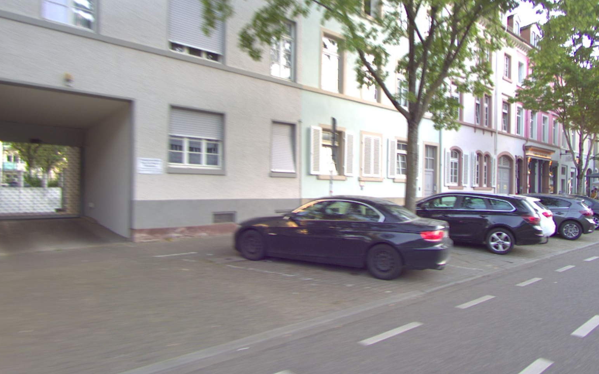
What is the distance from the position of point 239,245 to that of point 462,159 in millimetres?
15402

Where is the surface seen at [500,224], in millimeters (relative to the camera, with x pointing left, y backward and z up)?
(-5207, -9771, -937)

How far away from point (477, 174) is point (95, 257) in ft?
61.8

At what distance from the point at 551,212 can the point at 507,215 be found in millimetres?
2245

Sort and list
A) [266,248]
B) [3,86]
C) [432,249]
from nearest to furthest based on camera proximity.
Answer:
[432,249]
[266,248]
[3,86]

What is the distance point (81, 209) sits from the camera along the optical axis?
587 inches

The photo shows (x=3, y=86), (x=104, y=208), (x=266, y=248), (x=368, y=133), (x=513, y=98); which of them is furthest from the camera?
(x=513, y=98)

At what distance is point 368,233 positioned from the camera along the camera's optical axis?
22.1 feet

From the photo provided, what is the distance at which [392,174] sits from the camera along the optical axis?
15.9m

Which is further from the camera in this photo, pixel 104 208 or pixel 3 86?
pixel 104 208

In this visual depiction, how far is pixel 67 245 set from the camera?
8.89 metres

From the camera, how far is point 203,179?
1076 centimetres

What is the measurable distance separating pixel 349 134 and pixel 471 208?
223 inches

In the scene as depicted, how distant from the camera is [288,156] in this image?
12.7 m

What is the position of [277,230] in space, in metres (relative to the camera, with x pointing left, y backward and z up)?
(0.41, -7.54, -0.83)

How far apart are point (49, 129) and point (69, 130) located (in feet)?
2.03

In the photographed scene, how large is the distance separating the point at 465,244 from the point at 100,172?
11389mm

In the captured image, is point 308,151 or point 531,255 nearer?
point 531,255

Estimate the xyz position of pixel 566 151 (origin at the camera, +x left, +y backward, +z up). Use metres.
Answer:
(-21.06, -29.66, 2.71)

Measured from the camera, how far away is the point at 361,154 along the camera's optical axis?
14807 mm

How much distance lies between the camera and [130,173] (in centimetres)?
971

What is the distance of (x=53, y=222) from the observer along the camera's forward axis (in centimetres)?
1263

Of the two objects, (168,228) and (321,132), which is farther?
(321,132)
